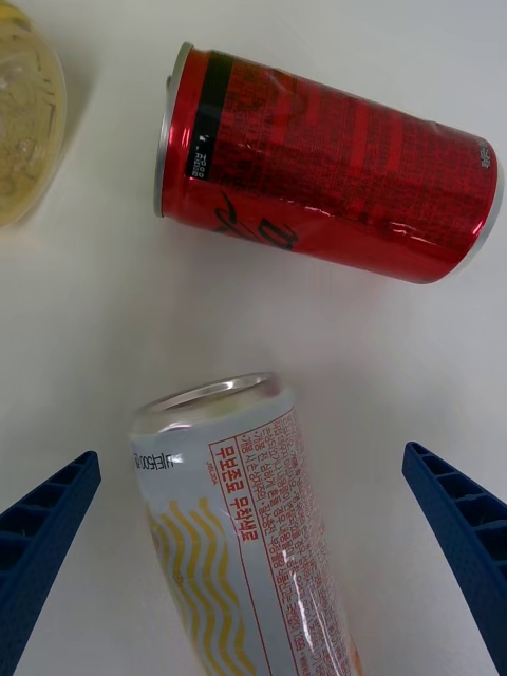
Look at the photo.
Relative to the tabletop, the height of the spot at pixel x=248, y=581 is 5.3 cm.
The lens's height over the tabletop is 16.1 cm.
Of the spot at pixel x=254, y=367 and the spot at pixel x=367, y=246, the spot at pixel x=254, y=367 is lower.
